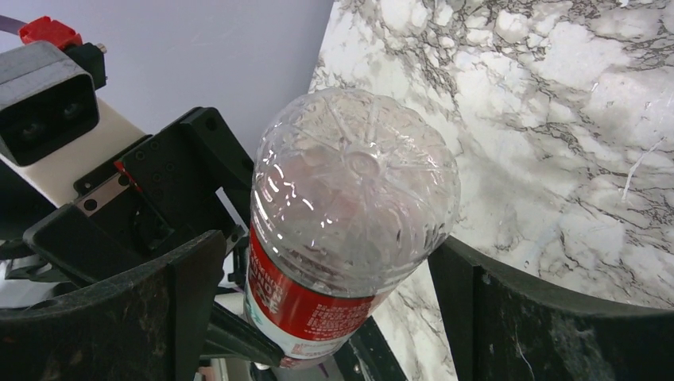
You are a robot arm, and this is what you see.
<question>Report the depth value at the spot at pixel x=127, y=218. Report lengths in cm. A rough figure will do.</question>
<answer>About 19 centimeters.</answer>
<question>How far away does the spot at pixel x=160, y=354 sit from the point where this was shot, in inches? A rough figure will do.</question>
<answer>About 4 inches.</answer>
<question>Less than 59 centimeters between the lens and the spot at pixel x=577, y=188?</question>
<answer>Yes.</answer>
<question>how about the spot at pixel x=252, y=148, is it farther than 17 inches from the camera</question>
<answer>Yes.</answer>
